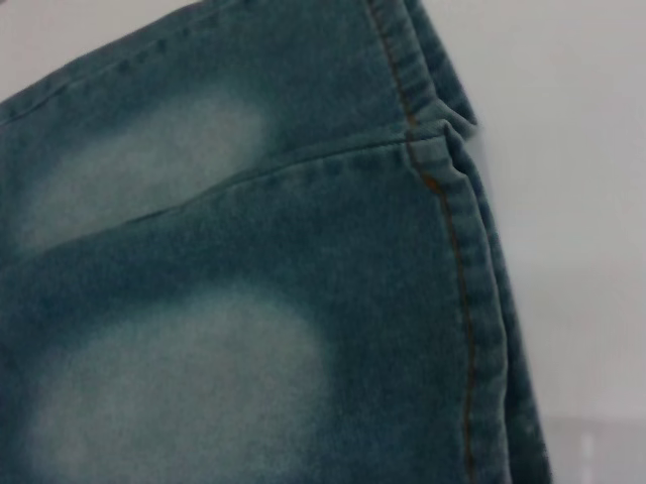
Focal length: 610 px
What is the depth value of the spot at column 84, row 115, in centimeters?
39.5 centimeters.
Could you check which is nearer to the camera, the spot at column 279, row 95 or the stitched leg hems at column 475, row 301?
The stitched leg hems at column 475, row 301.
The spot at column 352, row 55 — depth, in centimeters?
31.4 centimeters.
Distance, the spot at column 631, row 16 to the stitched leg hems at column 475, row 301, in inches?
5.4 inches.
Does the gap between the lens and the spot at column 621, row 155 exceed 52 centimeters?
No.
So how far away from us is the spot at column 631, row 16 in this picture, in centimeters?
25.9 centimeters.
